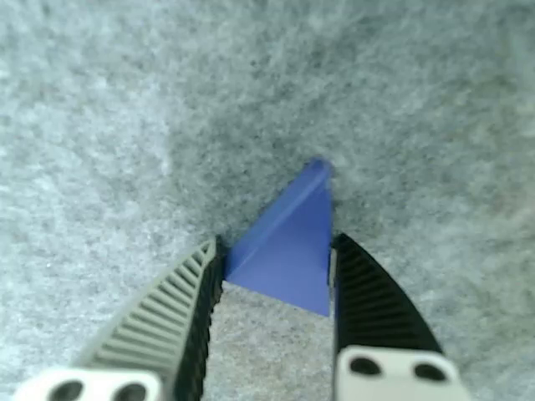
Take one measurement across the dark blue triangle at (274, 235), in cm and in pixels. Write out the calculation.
Actual size ≈ 2.6 cm
Edge pixels: (244, 235), (330, 237)
Size in pixels = √((330 − 244)² + (237 − 235)²) = 86 px
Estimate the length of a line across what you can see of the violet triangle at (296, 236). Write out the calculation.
Actual size ≈ 2.6 cm
Edge pixels: (244, 235), (330, 237)
Size in pixels = √((330 − 244)² + (237 − 235)²) = 86 px
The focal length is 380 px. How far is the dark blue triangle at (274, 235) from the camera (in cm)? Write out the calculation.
Distance from the camera = focal length × actual size / size in pixels = 380 × 2.6 / 86 = 11.5 cm
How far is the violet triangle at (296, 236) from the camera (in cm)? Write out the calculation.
Distance from the camera = focal length × actual size / size in pixels = 380 × 2.6 / 86 = 11.5 cm
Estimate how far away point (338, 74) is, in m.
0.088
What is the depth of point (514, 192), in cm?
11.5
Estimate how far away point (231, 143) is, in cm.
9.6
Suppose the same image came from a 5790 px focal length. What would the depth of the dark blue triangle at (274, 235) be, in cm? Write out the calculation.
Distance from the camera = focal length × actual size / size in pixels = 5790 × 2.6 / 86 = 175.0 cm
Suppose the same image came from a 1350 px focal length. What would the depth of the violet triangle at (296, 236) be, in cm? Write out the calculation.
Distance from the camera = focal length × actual size / size in pixels = 1350 × 2.6 / 86 = 40.8 cm
